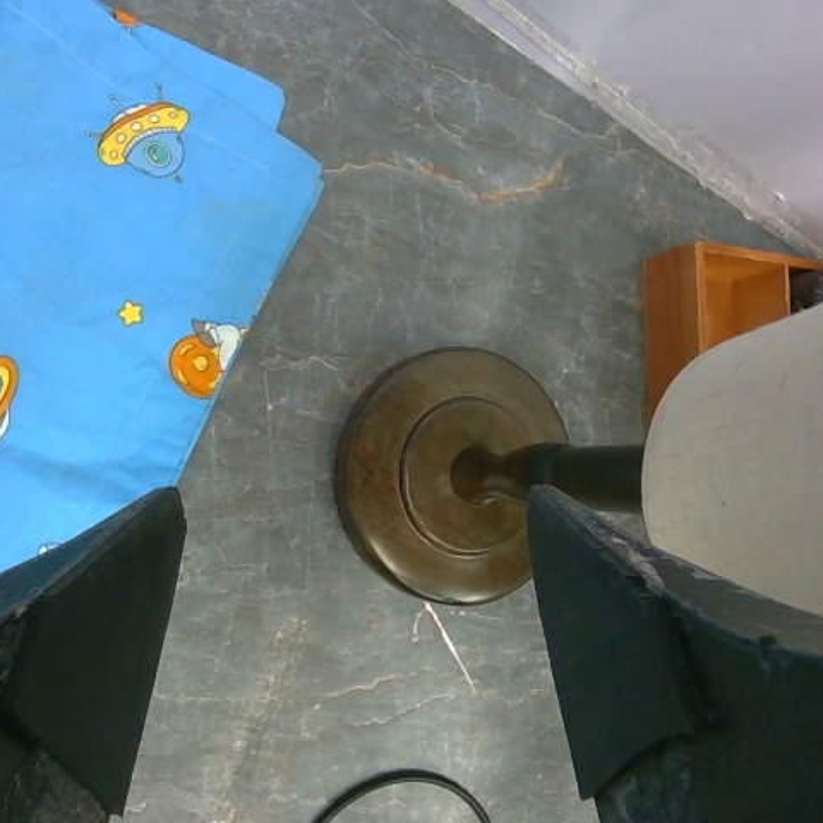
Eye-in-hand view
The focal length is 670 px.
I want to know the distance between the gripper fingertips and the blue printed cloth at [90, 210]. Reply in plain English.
approx 25.9 cm

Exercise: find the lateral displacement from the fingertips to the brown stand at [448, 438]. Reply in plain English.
That's 5.3 cm right.

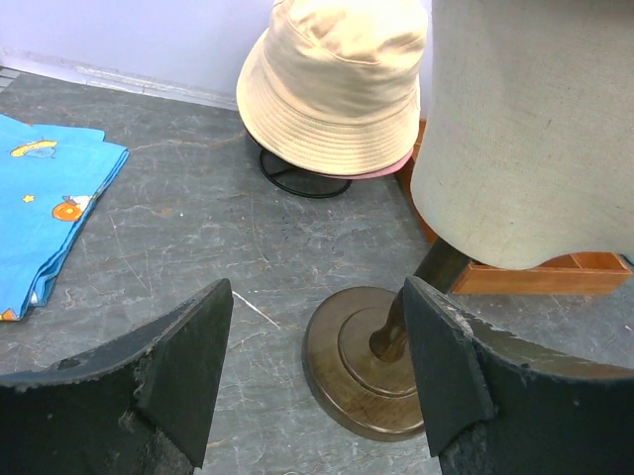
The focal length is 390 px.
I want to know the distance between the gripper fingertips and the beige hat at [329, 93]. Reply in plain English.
approx 32.2 cm

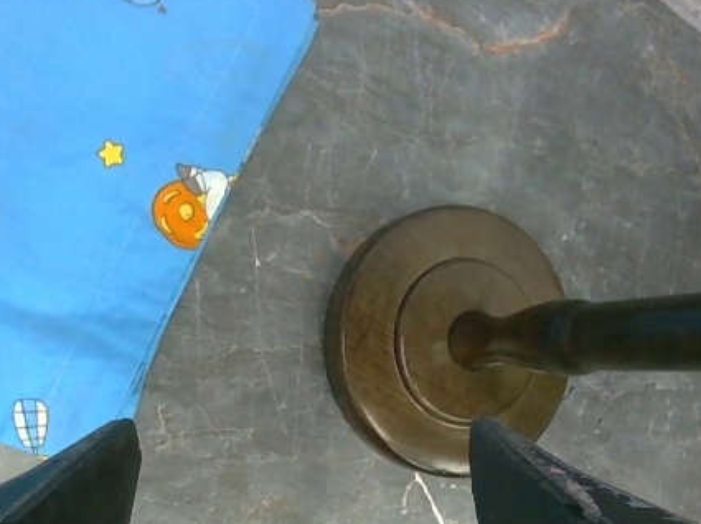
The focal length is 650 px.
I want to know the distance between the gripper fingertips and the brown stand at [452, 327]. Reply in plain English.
approx 21.7 cm

